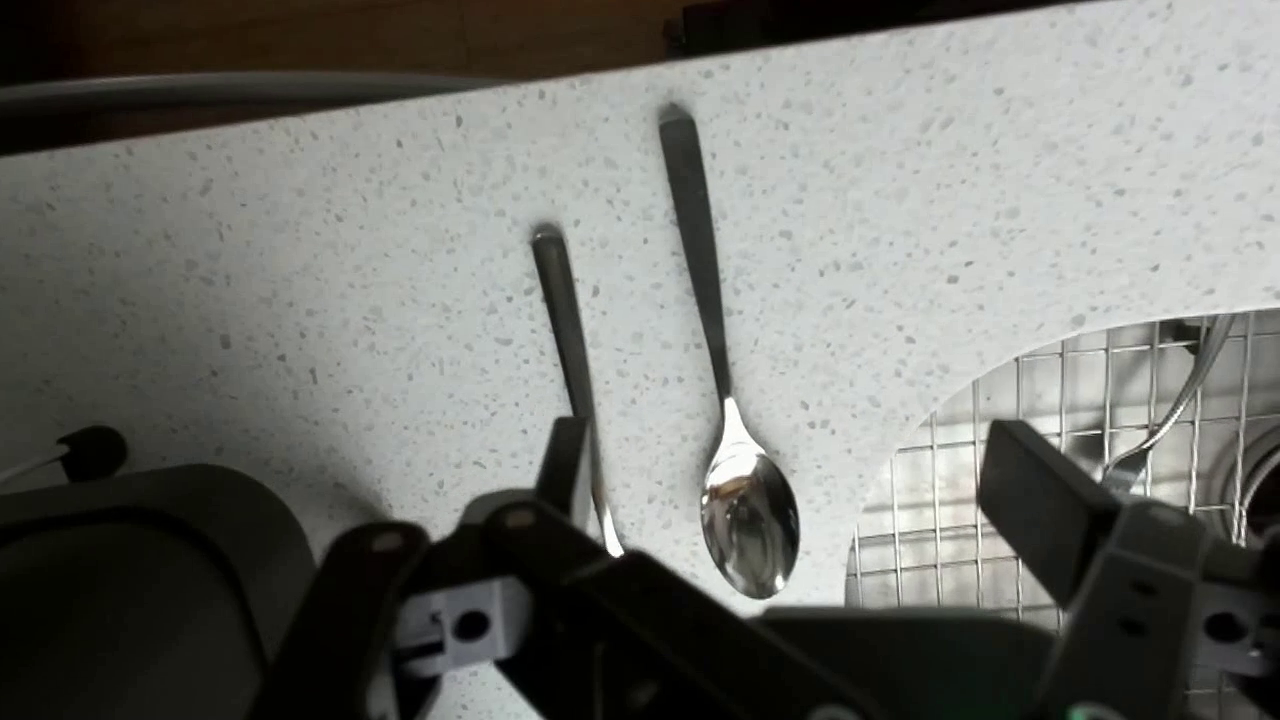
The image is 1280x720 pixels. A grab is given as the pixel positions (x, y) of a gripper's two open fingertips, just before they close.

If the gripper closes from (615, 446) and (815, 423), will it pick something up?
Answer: No

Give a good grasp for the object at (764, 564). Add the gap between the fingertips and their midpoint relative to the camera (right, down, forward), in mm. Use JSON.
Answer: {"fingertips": [[685, 405], [774, 399]], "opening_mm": 31, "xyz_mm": [30, 13, 251]}

